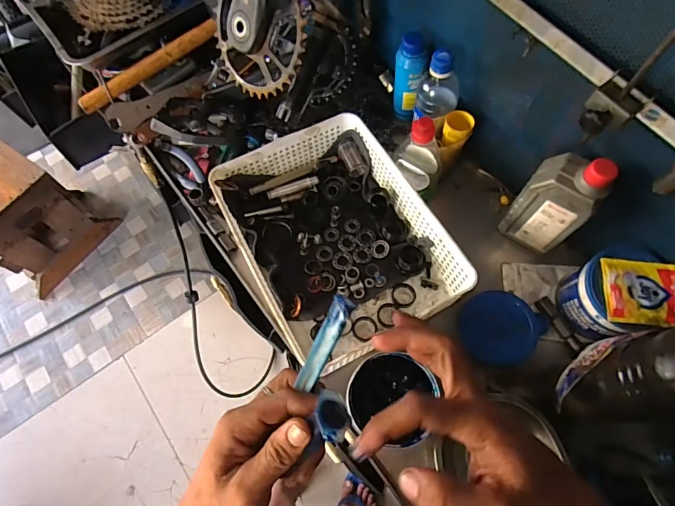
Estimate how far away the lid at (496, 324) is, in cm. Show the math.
Opposite edges: (456, 328), (547, 328)
Actual size ≈ 12.5 cm
Size in pixels = 547 − 456 = 91 px
Focal length ≈ 410 px
Depth = focal length × actual size ÷ size in pixels = 410 × 12.5 ÷ 91 = 56.3 cm
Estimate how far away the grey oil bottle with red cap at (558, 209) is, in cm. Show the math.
Opposite edges: (604, 157), (532, 250)
Actual size ≈ 15.5 cm
Size in pixels = √((604 − 532)² + (250 − 157)²) = 118 px
Depth = focal length × actual size ÷ size in pixels = 410 × 15.5 ÷ 118 = 53.9 cm
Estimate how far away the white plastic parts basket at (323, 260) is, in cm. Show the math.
Opposite edges: (254, 151), (369, 352)
Actual size ≈ 33.5 cm
Size in pixels = √((369 − 254)² + (352 − 151)²) = 232 px
Depth = focal length × actual size ÷ size in pixels = 410 × 33.5 ÷ 232 = 59.2 cm
